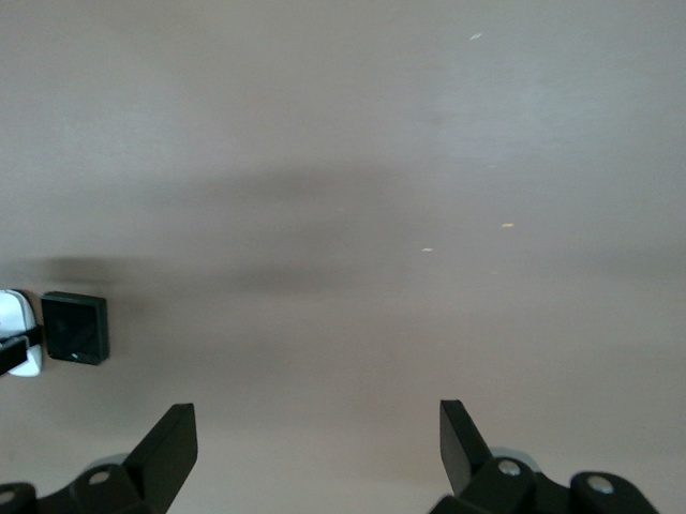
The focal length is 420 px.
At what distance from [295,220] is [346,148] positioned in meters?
0.092

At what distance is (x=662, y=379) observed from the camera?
437mm

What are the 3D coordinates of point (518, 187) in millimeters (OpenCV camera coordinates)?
(169, -69, 405)

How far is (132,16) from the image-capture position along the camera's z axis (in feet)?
1.330

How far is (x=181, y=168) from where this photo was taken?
43.9 centimetres

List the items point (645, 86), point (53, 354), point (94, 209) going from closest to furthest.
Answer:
point (645, 86)
point (94, 209)
point (53, 354)

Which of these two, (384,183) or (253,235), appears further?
(253,235)

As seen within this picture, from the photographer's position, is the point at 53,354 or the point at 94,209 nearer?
the point at 94,209

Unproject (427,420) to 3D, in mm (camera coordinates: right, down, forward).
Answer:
(95, 189, 482)

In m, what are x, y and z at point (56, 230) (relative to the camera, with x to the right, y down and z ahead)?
(-0.332, -0.032, 0.471)

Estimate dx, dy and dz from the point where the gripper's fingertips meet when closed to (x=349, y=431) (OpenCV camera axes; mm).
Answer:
(16, 148, 334)

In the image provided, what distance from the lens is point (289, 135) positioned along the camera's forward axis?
41.7 cm

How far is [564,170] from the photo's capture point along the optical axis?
1.300 ft

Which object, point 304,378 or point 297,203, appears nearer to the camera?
point 297,203

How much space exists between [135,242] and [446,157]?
0.350 meters

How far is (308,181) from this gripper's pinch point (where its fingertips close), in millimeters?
300

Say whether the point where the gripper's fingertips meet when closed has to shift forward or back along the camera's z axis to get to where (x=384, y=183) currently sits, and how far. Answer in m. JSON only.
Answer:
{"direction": "forward", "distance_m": 0.255}

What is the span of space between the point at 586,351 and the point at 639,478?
0.173 meters

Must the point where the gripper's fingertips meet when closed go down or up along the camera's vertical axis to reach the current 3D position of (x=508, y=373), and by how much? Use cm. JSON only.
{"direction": "down", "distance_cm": 6.7}

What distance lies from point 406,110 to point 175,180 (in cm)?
25.2

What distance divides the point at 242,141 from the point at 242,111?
0.029 metres

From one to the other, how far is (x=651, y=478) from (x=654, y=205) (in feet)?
1.029

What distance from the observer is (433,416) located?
1.574 ft

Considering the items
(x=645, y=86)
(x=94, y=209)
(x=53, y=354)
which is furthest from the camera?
(x=53, y=354)

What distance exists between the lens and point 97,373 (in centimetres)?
51.8

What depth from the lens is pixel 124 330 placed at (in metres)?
0.499

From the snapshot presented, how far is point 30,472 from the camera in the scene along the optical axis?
0.571 meters
